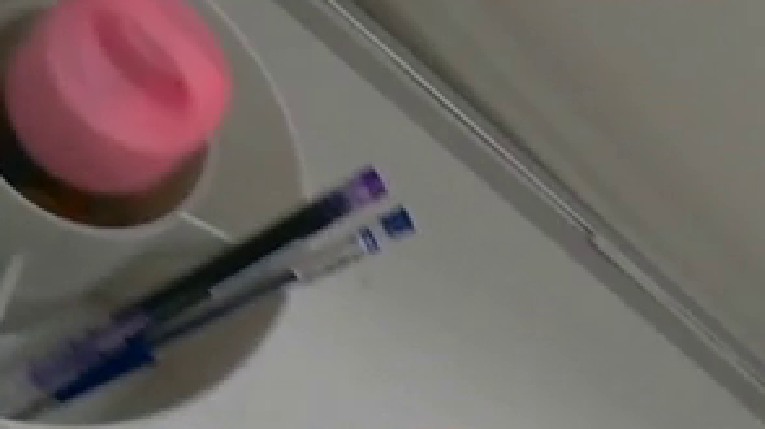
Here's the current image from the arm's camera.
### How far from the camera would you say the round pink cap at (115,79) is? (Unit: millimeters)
The round pink cap at (115,79) sits about 217 mm away.

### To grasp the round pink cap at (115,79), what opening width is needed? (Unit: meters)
0.050 m wide.

